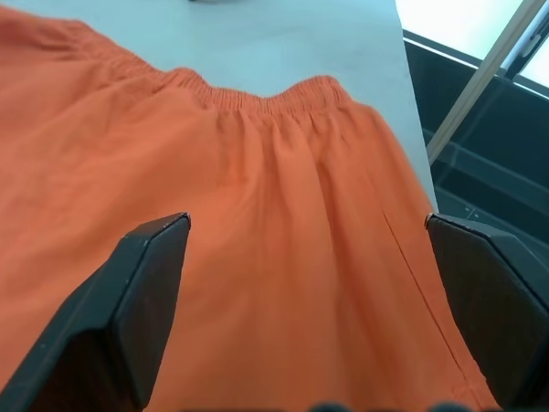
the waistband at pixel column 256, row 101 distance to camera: 26 centimeters.
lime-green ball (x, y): No lime-green ball in this image.
